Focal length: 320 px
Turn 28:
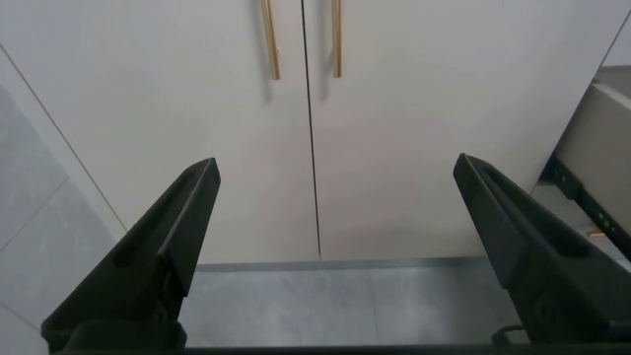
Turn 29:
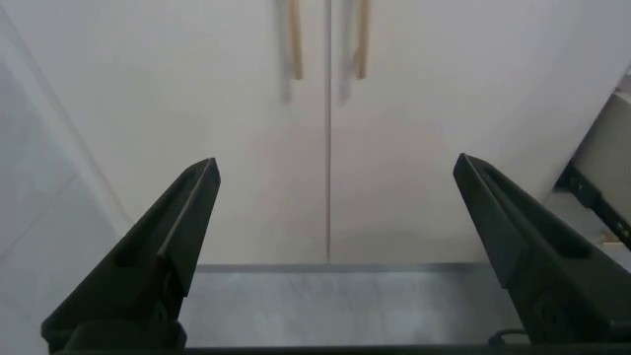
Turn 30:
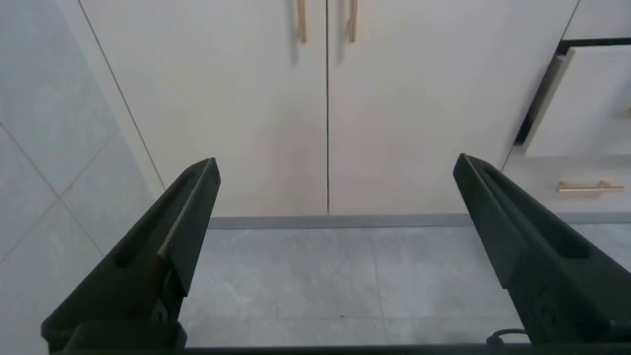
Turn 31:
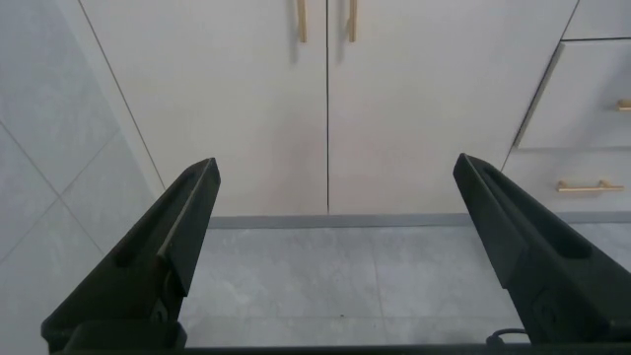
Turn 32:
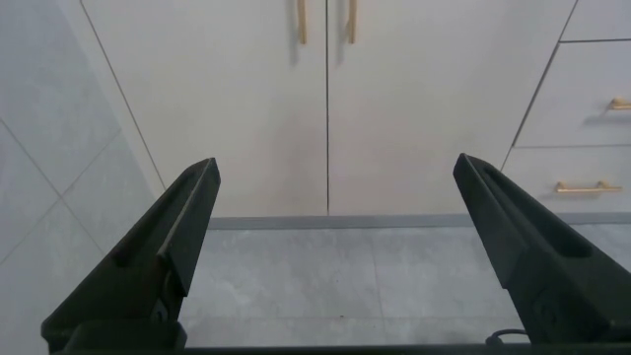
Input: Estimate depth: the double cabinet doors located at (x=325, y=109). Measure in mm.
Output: ~635 millimeters
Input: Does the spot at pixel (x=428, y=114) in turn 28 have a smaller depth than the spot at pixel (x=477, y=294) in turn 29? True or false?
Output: true
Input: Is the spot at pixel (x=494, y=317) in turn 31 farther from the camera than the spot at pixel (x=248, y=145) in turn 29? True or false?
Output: true
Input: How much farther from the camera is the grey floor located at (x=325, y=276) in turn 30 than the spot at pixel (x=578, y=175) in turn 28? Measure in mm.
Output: 340 millimeters
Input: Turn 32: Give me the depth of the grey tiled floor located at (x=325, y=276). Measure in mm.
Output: ~838 millimeters
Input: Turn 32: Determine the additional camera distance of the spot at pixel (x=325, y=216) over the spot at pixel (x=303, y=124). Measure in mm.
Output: ~200 millimeters
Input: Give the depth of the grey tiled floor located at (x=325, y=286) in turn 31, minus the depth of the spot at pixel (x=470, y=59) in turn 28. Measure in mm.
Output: 397 millimeters
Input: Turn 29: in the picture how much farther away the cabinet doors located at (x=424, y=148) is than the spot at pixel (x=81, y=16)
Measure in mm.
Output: ~137 millimeters
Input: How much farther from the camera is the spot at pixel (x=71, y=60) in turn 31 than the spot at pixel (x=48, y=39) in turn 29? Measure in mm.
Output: 142 millimeters
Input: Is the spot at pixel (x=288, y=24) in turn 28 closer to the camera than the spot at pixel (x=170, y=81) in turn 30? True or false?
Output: true
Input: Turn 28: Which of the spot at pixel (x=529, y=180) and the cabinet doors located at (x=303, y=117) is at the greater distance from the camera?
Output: the spot at pixel (x=529, y=180)
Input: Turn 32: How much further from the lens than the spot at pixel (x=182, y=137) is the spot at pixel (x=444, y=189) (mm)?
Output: ~112 millimeters
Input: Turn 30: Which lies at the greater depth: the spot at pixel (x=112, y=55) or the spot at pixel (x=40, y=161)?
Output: the spot at pixel (x=112, y=55)
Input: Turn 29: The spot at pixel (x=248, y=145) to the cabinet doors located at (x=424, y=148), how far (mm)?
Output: ~277 millimeters
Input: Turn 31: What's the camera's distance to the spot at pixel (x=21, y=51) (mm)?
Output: ~442 millimeters
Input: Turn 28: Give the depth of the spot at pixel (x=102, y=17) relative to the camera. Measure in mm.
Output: ~374 millimeters
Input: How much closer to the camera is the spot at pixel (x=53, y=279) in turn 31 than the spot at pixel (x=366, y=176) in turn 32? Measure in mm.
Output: 269 millimeters
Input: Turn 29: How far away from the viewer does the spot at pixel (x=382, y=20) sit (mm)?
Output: ~373 millimeters
